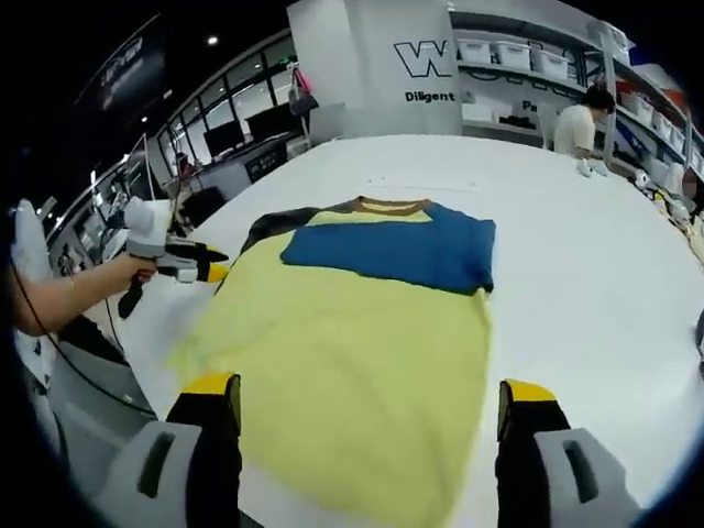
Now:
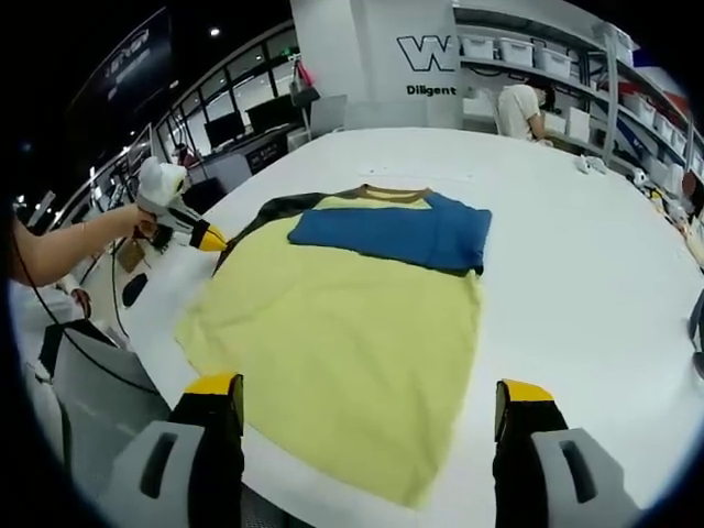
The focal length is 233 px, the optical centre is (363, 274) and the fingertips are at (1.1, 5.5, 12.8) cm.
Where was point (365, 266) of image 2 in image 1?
[365, 288]
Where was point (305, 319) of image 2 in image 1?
[300, 348]
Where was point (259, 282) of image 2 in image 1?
[251, 307]
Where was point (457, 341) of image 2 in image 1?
[466, 369]
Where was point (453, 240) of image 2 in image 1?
[457, 255]
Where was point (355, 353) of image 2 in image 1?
[355, 384]
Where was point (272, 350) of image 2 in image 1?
[266, 381]
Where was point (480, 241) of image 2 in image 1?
[485, 255]
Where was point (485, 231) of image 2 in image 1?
[490, 244]
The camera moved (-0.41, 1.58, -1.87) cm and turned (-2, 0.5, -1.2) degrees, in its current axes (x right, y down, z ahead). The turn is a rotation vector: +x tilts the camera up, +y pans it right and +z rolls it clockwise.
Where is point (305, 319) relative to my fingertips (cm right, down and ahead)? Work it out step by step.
Same point in image 1: (300, 348)
Lens distortion: too large to triangulate
Depth by eye ≈ 24.4 cm
Right of the camera ≈ -6.4 cm
Down from the camera ≈ 4.9 cm
Offset = (right, down, depth) − fingertips = (-6.4, 4.9, 24.4) − (1.1, 5.5, 12.8) = (-7.5, -0.6, 11.6) cm
Would closing now pinch that exact spot? no
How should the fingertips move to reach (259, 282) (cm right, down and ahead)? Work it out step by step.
Same point in image 1: (251, 307)
Lens distortion: too large to triangulate
Depth by eye ≈ 29.8 cm
Right of the camera ≈ -14.5 cm
Down from the camera ≈ 1.0 cm
Offset = (right, down, depth) − fingertips = (-14.5, 1.0, 29.8) − (1.1, 5.5, 12.8) = (-15.6, -4.5, 17.0) cm
Would closing now pinch that exact spot? no
